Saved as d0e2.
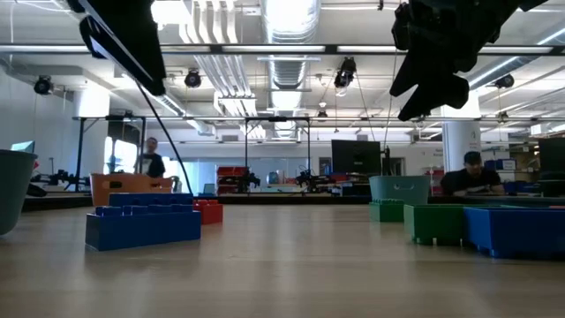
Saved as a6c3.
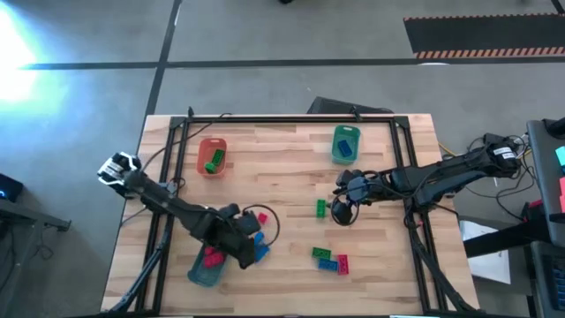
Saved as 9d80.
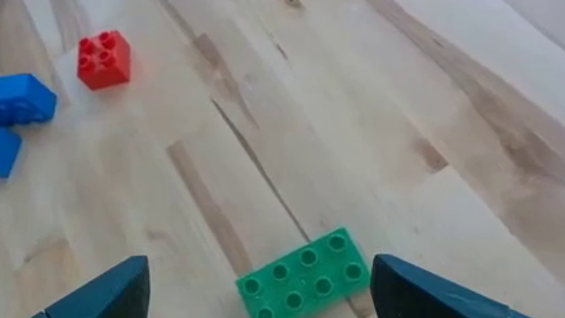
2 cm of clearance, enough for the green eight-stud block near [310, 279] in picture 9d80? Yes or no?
No
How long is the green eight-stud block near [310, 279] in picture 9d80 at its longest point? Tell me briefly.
Probably 6.3 cm.
